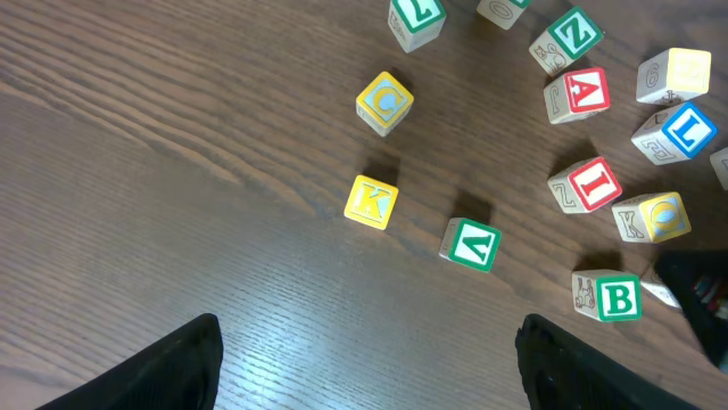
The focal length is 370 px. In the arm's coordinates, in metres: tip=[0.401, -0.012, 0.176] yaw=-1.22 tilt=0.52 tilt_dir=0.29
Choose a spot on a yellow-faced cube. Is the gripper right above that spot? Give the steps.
Yellow-faced cube: pixel (372, 197)
Going straight down, the gripper lands at: (355, 266)
Gap right in the image ≈ 0.011 m
Gap up in the image ≈ 0.049 m
Image right, in the arm's axes = (cos(yaw), sin(yaw)) = (cos(-1.22), sin(-1.22)) = (0.344, -0.939)
Image up, in the arm's axes = (-sin(yaw), cos(yaw)) = (0.939, 0.344)
Move = gap right × image right + gap up × image up = 0.011 × (0.344, -0.939) + 0.049 × (0.939, 0.344) = (0.050, 0.007) m
New position = tip + move = (0.401, -0.012) + (0.050, 0.007) = (0.451, -0.005) m
Distance to move = √(0.050² + 0.007²) = 0.050 m
Lined up (within 0.02 m)? 0.050 ≥ 0.02, so no
